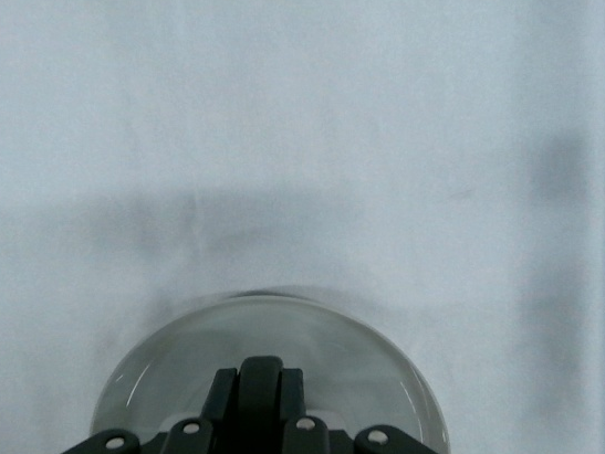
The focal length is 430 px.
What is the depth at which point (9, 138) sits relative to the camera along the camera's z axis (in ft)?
0.685

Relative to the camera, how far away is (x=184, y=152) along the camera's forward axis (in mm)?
209

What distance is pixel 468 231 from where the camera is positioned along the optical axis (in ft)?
0.695

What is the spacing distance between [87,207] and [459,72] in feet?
0.631

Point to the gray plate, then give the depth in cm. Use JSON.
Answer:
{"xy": [340, 347], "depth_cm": 21.6}

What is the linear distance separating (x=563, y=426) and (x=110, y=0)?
31.2 centimetres

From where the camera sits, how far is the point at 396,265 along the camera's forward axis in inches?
8.44

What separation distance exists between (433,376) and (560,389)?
0.216 ft

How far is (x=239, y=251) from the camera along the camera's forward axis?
0.215 meters

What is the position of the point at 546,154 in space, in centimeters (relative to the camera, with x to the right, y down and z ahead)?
(11.6, -3.5, 20.7)

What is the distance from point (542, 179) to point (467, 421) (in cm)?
12.9

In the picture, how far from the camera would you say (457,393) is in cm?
22.3

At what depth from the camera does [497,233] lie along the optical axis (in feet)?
0.694

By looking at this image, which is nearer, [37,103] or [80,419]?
[37,103]

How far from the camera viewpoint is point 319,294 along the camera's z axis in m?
0.217

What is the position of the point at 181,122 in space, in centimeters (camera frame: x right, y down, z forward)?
(-5.9, -5.1, 20.7)

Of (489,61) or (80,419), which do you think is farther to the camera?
(80,419)
